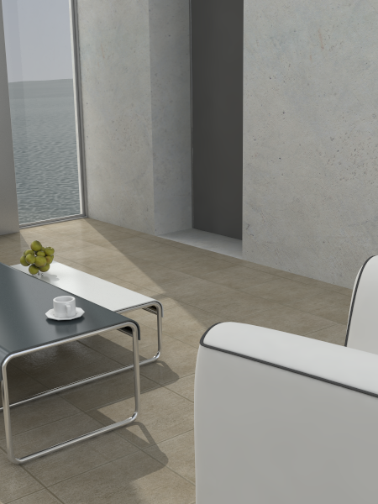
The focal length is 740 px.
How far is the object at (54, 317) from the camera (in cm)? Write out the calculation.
Edges: (46, 316), (84, 312)
Actual size ≈ 13.3 cm
Size in pixels = √((84 − 46)² + (316 − 312)²) = 38 px
Depth = focal length × actual size ÷ size in pixels = 740 × 13.3 ÷ 38 = 259.0 cm
